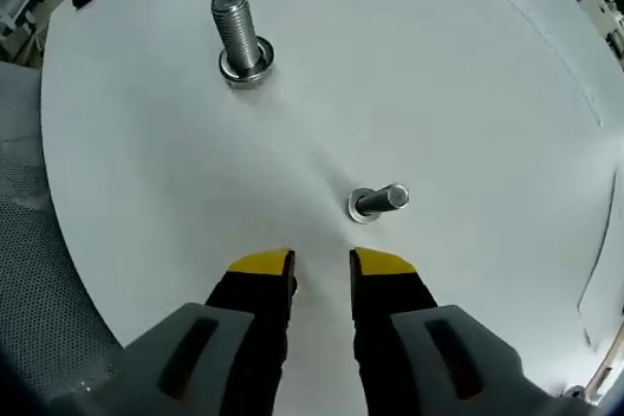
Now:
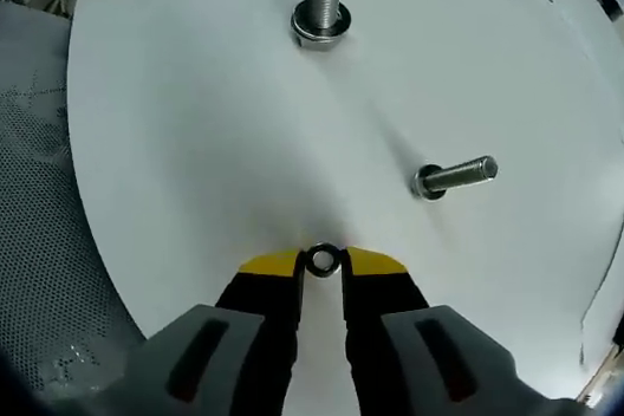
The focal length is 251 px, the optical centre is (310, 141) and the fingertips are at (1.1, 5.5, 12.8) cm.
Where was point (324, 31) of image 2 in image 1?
[251, 70]
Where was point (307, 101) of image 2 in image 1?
[240, 139]
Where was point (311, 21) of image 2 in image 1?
[236, 64]
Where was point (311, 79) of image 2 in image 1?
[245, 118]
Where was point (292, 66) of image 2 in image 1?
[227, 107]
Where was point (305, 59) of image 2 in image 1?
[238, 99]
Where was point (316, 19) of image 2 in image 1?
[240, 61]
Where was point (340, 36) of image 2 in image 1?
[267, 71]
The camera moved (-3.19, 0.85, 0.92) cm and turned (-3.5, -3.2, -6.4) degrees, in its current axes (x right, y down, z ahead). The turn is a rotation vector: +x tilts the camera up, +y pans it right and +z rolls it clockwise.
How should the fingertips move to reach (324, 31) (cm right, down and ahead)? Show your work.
Same point in image 1: (251, 70)
Lens distortion: too large to triangulate
Depth: about 13.9 cm
Right of the camera: about 0.8 cm
Down from the camera: about -6.6 cm
From the fingertips = (right, down, depth) - fingertips = (0.8, -6.6, 13.9) - (1.1, 5.5, 12.8) = (-0.3, -12.1, 1.1) cm
If I closed now, would that point be between the fingertips? no
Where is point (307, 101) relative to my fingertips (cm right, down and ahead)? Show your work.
Same point in image 1: (240, 139)
Lens distortion: small
Without the rotation = (240, 139) rotated by (3.5, 3.2, 6.4) degrees = (256, 117)
Disparity in x = 256 - 307 = -51 px
Pixels from centre = 256 - 310 = -54 px
Depth = (focal length * move right - pixels from centre * move ahead) / disparity = (251 * (-3.19) - (-54) * 0.92) / (-51) = (-800.69 - (-49.68)) / (-51) = -751.01 / (-51) = 14.7 cm
Right of the camera = (x - centre x) * depth / focal length = (307 - 310) * 14.7 / 251 = -0.2 cm
Down from the camera = (y - centre y) * depth / focal length = (101 - 141) * 14.7 / 251 = -2.3 cm
From the fingertips = (right, down, depth) - fingertips = (-0.2, -2.3, 14.7) - (1.1, 5.5, 12.8) = (-1.3, -7.8, 1.9) cm
If I closed now, would that point be between the fingertips? no
